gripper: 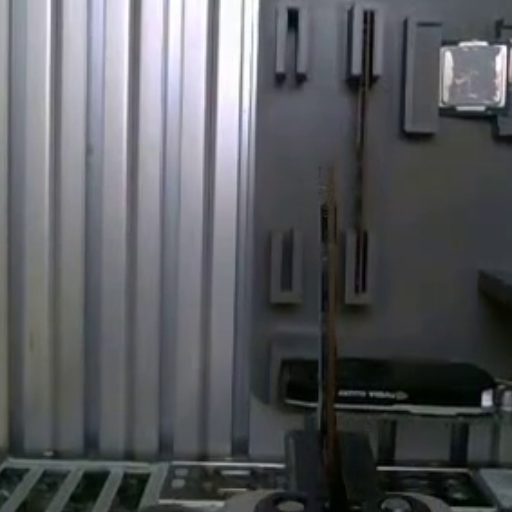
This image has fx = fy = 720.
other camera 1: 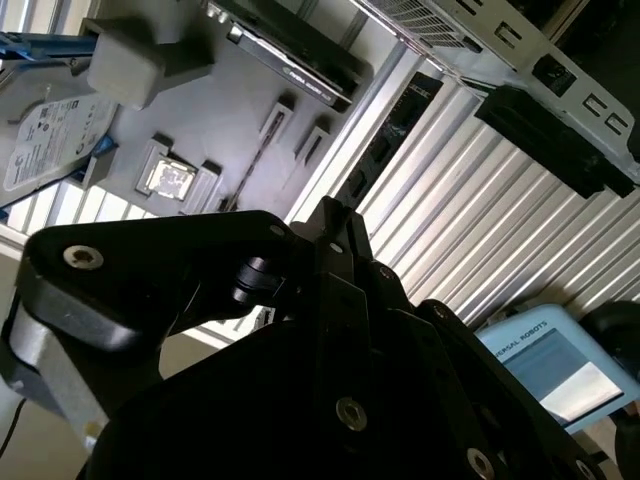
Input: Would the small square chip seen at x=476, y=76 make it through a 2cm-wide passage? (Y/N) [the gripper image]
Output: N
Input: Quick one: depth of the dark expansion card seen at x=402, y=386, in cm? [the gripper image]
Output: approximately 30.0cm
